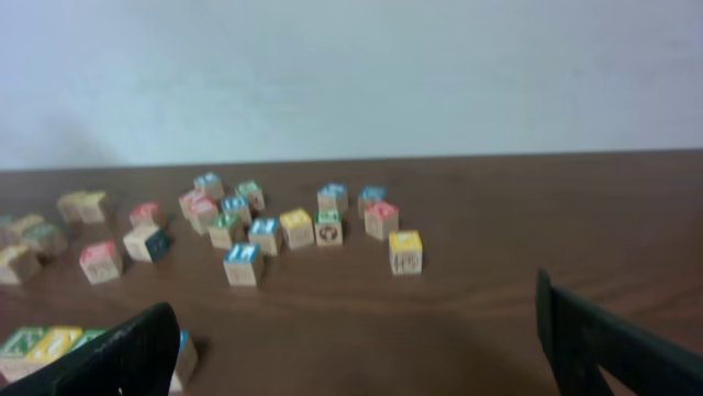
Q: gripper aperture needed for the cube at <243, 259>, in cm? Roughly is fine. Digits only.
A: 4
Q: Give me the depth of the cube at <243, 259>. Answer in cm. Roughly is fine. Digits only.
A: 35
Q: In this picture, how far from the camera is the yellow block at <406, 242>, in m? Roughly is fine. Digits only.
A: 0.36
